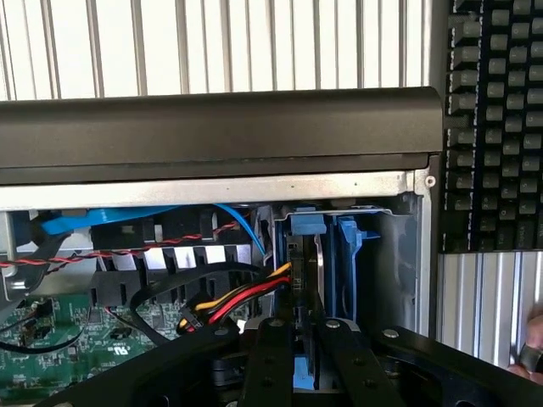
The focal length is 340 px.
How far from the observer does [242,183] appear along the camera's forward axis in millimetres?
147

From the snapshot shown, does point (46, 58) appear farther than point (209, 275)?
Yes

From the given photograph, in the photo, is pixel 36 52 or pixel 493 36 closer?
pixel 493 36

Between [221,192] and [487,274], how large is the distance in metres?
0.320

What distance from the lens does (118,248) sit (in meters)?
0.219

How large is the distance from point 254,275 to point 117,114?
0.132 m

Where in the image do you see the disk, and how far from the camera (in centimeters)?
(306,280), 17.3 centimeters

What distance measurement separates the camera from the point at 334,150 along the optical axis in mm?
145

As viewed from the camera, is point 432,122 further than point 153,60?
No

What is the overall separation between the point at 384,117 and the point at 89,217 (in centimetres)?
14.3

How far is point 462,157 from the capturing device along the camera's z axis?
11.29 inches

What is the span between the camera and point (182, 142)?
143 mm

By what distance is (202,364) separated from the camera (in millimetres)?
94

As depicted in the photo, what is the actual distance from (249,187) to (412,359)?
9.0 cm

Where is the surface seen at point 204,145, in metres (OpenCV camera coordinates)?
(-0.029, -0.027, 0.144)

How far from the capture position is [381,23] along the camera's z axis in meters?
0.310

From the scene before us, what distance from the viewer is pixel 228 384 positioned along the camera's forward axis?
3.88 inches

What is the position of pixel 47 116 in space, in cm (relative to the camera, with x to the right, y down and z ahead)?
(-9.7, -3.9, 14.4)
